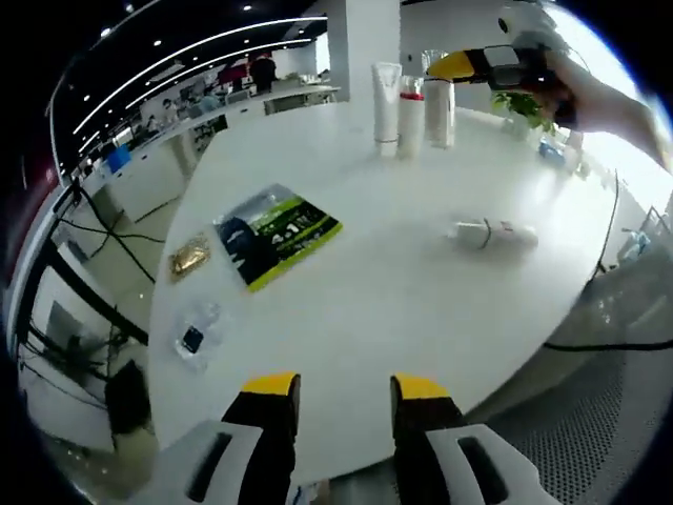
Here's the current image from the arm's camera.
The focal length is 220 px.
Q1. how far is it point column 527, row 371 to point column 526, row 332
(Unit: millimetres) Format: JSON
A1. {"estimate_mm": 38}

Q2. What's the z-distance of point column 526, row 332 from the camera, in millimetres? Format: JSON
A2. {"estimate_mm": 152}

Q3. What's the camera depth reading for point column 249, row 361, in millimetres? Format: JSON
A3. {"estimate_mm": 156}

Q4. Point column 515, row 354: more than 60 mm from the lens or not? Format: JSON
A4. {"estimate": true}

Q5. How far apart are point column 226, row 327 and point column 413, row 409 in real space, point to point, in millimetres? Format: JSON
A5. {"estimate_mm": 167}

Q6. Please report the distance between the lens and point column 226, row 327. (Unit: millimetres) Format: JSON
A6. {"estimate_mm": 174}

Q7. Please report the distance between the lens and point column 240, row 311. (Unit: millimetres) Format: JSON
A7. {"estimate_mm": 184}

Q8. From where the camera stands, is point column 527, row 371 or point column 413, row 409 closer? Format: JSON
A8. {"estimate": "point column 413, row 409"}

